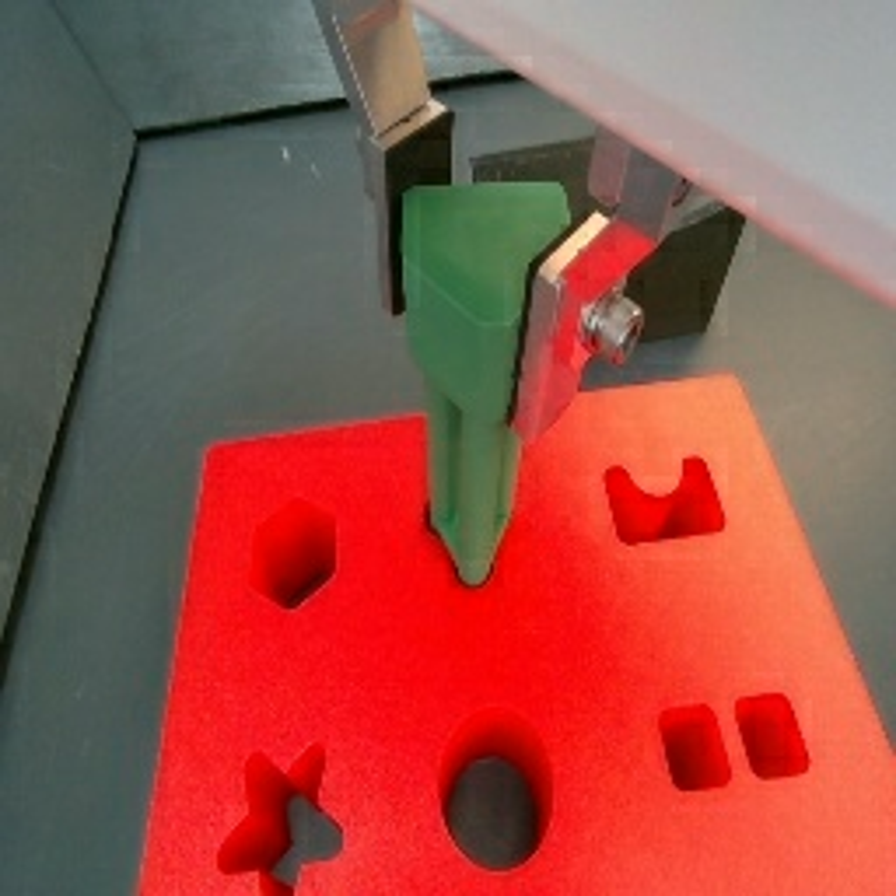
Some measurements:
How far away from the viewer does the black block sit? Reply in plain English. It's about 29.5cm away.
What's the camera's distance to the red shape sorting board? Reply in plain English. Approximately 18.6cm.
